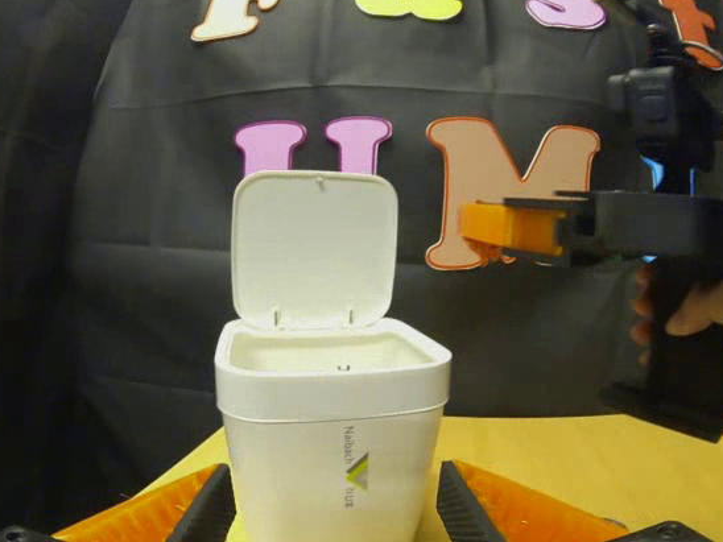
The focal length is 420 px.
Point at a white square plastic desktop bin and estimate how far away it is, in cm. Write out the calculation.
Position in the image: (331, 452)
Edge pixels: (215, 372), (449, 372)
Span in the image = 449 - 215 = 234 px
Actual span ≈ 18.8 cm
Depth = focal length × actual span / span in the image = 420 × 18.8 / 234 = 33.7 cm
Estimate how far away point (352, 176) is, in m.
0.45
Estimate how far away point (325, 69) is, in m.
0.73
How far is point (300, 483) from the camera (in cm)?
31.1
